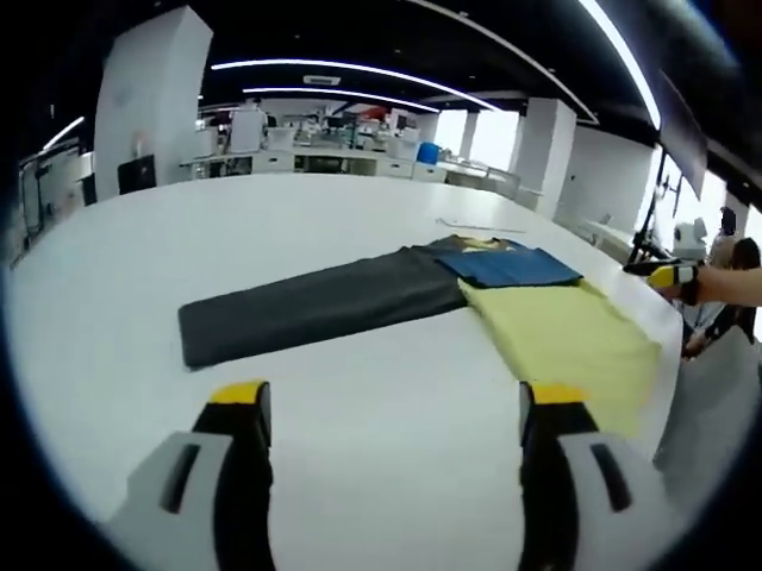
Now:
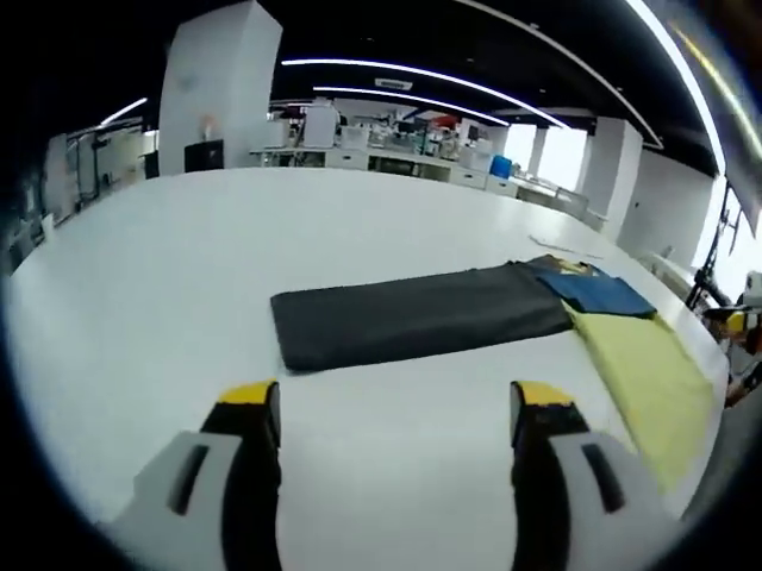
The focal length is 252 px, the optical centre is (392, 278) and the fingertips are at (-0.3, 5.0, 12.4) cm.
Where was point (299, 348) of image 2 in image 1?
[198, 349]
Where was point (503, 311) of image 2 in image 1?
[384, 296]
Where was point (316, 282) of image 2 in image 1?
[217, 290]
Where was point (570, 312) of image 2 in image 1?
[465, 289]
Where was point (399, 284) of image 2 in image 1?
[290, 282]
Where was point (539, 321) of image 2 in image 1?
[426, 302]
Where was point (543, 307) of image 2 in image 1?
[430, 288]
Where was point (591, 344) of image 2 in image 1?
[486, 319]
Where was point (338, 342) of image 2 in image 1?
[229, 340]
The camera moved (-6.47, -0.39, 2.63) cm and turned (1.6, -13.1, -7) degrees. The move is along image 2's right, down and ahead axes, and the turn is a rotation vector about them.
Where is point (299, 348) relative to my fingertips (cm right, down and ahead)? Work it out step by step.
Same point in image 1: (198, 349)
Lens distortion: too large to triangulate
Depth by eye ≈ 17.1 cm
Right of the camera ≈ -6.8 cm
Down from the camera ≈ 5.2 cm
From the fingertips = (right, down, depth) - fingertips = (-6.8, 5.2, 17.1) - (-0.3, 5.0, 12.4) = (-6.5, 0.2, 4.7) cm
Between the fingers? no
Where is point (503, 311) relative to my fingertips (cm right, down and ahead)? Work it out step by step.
Same point in image 1: (384, 296)
Lens distortion: too large to triangulate
Depth by eye ≈ 24.6 cm
Right of the camera ≈ 11.7 cm
Down from the camera ≈ 3.5 cm
From the fingertips = (right, down, depth) - fingertips = (11.7, 3.5, 24.6) - (-0.3, 5.0, 12.4) = (12.0, -1.5, 12.2) cm
Between the fingers? no
